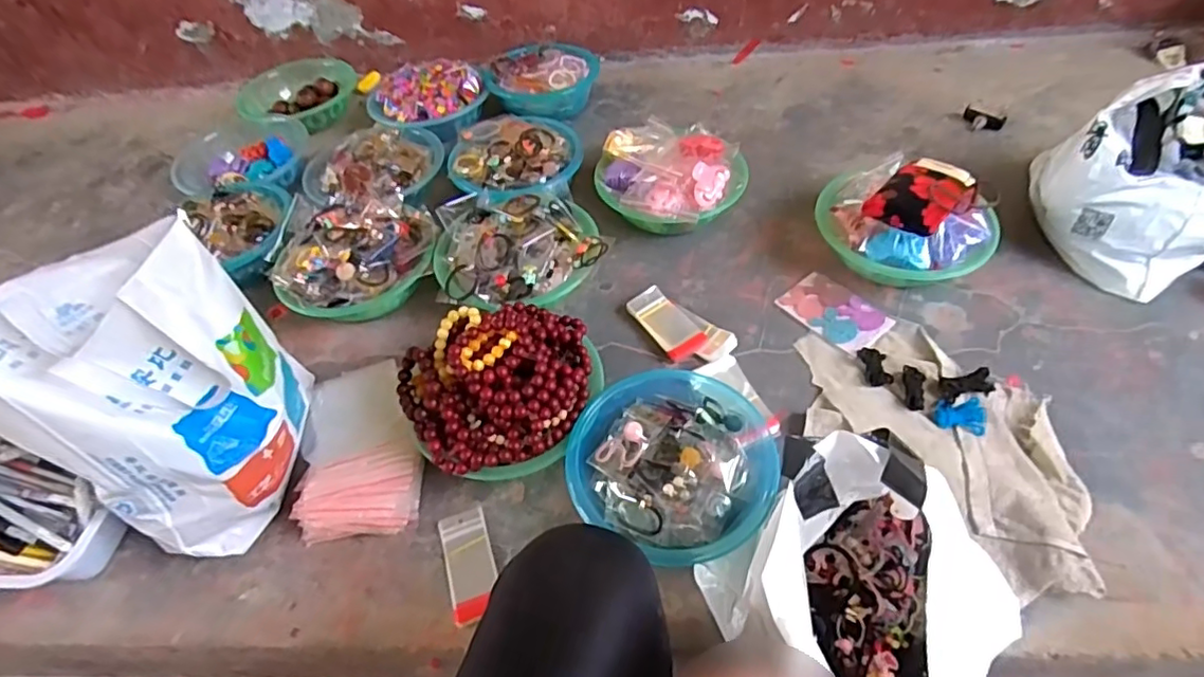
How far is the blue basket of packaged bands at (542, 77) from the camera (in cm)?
123.4
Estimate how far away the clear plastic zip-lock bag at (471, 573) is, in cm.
68.3
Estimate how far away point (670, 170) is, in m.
0.940
